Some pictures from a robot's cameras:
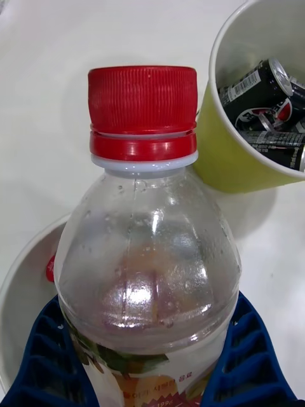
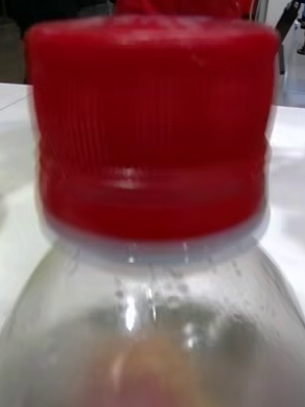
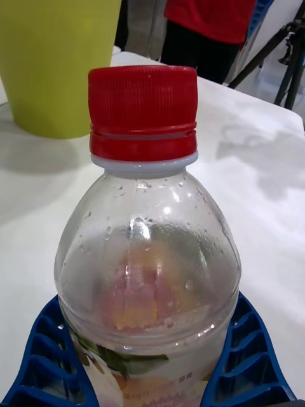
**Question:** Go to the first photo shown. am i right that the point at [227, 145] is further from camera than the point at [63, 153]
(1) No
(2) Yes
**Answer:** 1

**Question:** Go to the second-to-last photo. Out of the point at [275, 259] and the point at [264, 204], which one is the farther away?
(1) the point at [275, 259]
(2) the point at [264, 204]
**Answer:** 2

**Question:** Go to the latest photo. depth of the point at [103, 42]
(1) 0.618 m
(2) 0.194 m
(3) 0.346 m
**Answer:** 3

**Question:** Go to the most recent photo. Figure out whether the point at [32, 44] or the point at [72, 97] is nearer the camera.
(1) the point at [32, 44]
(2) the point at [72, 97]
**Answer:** 1

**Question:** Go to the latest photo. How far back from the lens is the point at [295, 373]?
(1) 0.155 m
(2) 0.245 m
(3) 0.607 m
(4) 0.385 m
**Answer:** 2

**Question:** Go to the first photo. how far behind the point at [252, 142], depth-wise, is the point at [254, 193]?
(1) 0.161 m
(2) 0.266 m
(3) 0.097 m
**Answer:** 1

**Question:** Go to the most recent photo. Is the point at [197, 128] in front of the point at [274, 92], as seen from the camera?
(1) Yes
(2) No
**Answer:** 1

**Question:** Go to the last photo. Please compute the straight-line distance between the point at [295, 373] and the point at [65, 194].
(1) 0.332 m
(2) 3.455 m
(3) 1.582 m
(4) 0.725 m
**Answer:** 1

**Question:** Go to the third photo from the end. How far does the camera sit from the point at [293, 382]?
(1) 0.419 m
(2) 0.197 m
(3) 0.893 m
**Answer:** 1

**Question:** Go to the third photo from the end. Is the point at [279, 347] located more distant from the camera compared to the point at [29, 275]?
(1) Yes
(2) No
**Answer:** 1

